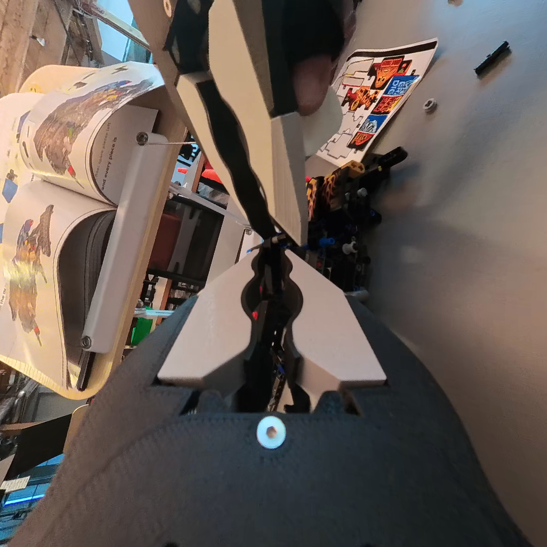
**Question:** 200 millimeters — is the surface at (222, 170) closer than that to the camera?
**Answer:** yep

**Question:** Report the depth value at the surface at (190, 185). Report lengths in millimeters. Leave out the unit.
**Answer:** 1593

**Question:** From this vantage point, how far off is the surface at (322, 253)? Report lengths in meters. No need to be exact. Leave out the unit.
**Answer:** 0.15

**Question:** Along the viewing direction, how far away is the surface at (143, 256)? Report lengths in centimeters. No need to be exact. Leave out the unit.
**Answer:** 23

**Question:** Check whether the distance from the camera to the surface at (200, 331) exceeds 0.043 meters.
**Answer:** yep

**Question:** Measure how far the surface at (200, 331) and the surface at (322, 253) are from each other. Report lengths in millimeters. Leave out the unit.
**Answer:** 102

